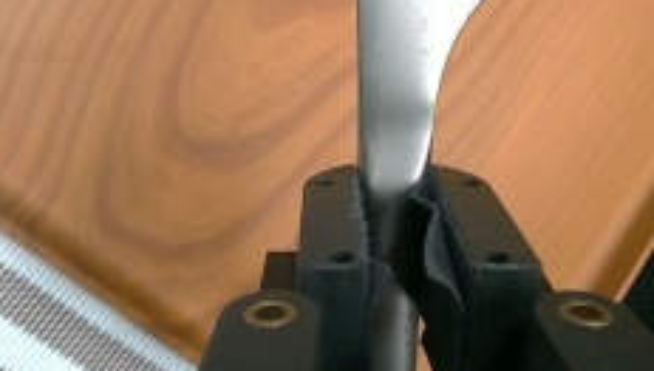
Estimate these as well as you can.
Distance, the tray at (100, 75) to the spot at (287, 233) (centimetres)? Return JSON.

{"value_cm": 6.8}

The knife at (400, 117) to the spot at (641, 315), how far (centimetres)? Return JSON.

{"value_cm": 18.2}

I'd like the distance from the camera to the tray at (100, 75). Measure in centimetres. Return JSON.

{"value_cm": 17.4}

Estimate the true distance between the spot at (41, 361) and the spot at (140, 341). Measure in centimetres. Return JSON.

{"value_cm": 2.6}

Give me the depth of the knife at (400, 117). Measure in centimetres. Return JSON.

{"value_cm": 9.7}

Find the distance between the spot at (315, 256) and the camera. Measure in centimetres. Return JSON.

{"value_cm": 8.0}

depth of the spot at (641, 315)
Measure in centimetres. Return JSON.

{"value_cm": 22.9}

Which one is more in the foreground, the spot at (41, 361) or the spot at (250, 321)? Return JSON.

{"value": "spot at (250, 321)"}

